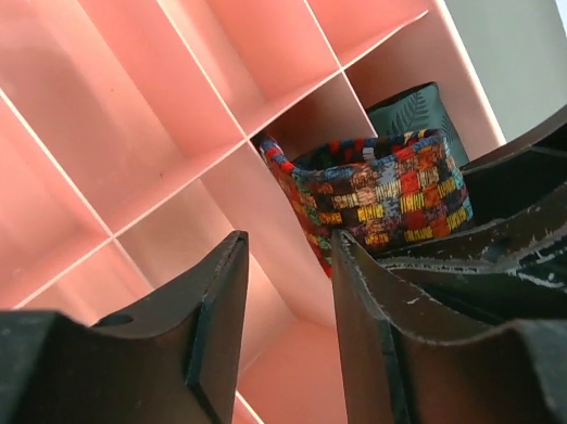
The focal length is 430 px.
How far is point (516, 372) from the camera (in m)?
0.034
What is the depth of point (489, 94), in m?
0.369
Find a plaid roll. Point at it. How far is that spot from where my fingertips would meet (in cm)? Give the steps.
Where the fingertips would meet: pixel (288, 240), depth: about 14.9 cm
Plaid roll: pixel (378, 191), depth: about 13.6 cm
Ahead = object depth - fingertip depth = 13.6 - 14.9 = -1.3 cm
Right of the fingertips: about 2.9 cm
Down from the fingertips: about -1.7 cm
Total distance = sqrt(ahead^2 + right^2 + down^2) = sqrt((-1.3)^2 + 2.9^2 + (-1.7)^2) = 3.6 cm
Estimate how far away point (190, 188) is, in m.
0.219
